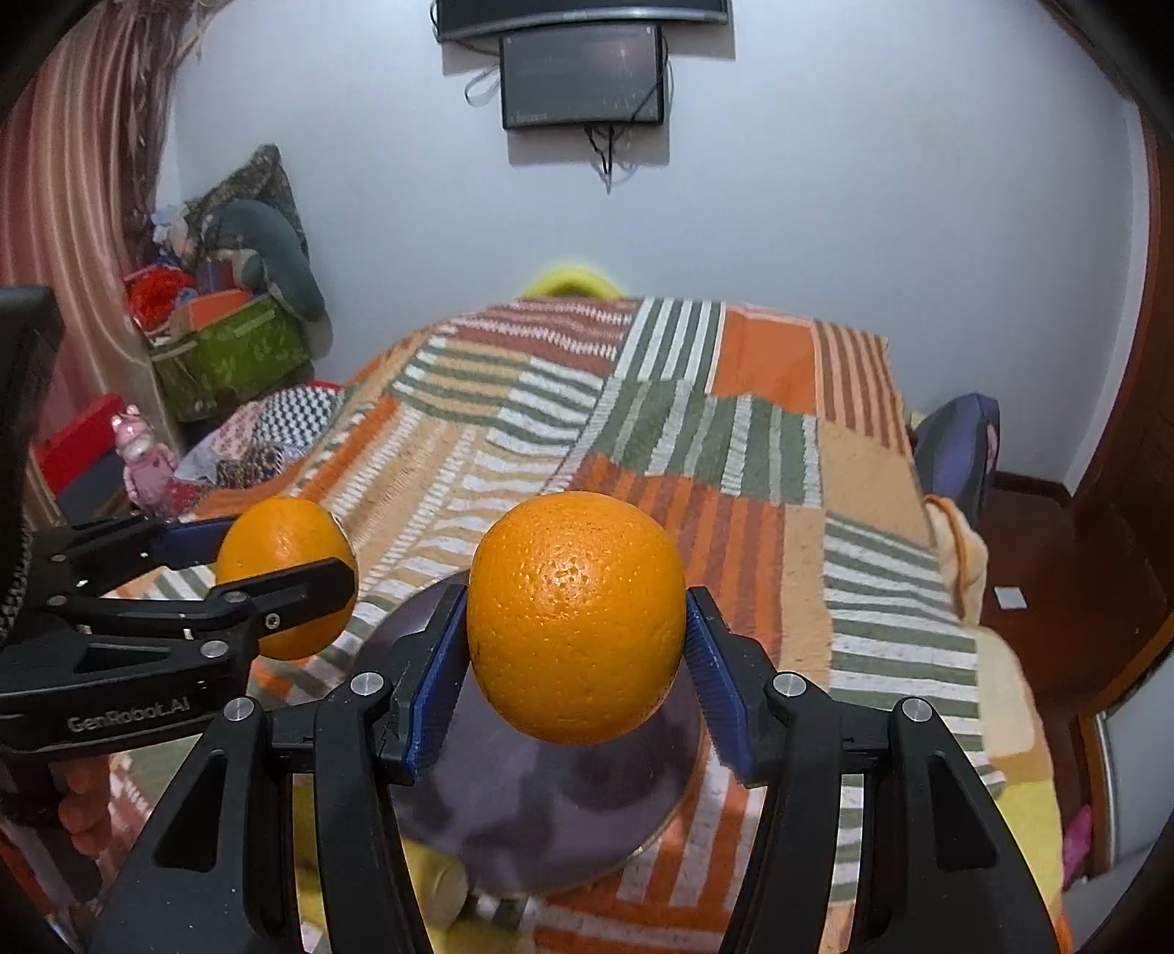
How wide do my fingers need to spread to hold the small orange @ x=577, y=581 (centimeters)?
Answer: About 5.1 cm
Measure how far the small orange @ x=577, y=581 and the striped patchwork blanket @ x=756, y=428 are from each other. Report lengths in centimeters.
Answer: About 34.0 cm
